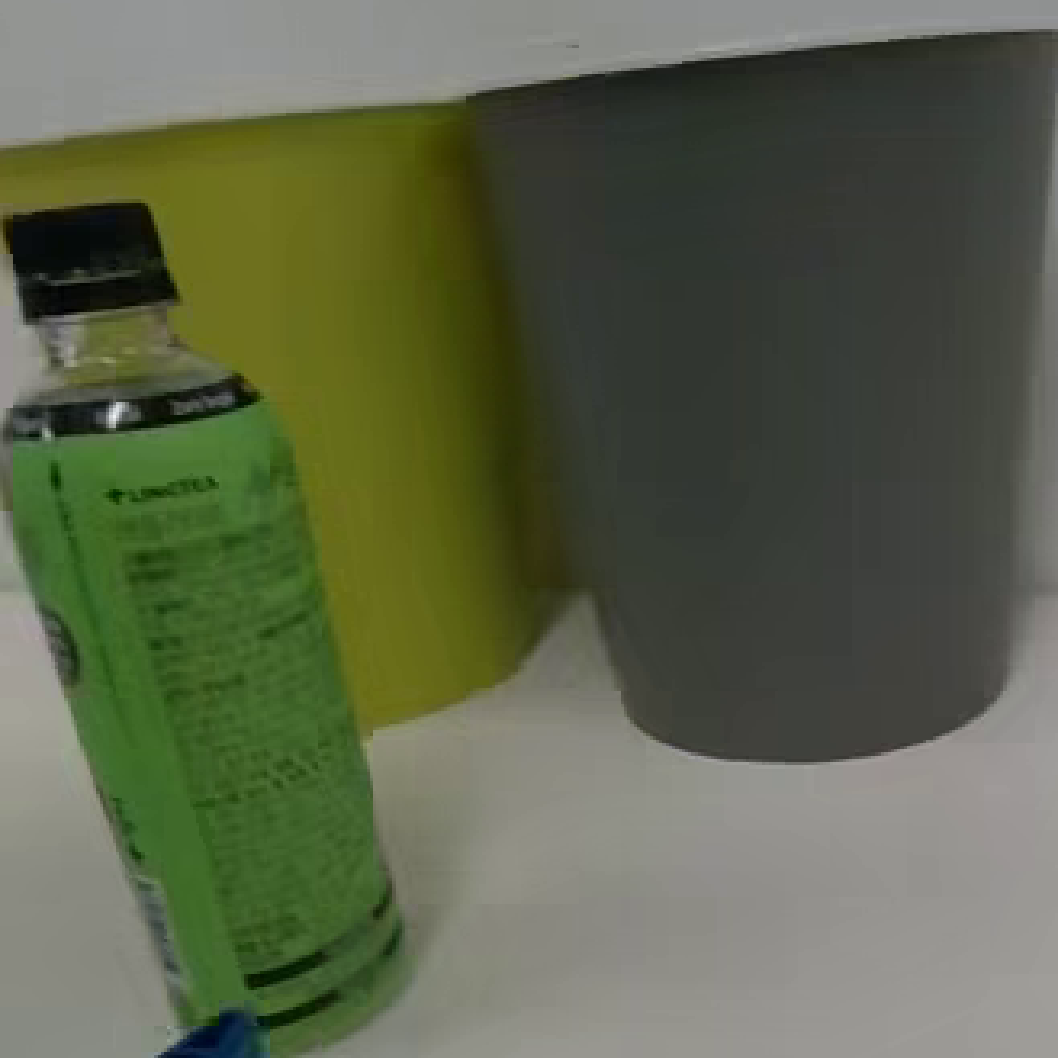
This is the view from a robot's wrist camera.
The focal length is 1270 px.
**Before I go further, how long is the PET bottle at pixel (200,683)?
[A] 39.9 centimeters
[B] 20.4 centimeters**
[B] 20.4 centimeters

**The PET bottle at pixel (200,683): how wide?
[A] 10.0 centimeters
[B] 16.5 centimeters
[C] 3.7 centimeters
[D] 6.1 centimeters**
[D] 6.1 centimeters

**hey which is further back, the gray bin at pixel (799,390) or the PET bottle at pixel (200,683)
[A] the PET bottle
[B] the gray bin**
[B] the gray bin

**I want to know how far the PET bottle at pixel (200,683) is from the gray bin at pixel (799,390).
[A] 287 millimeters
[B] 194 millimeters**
[B] 194 millimeters

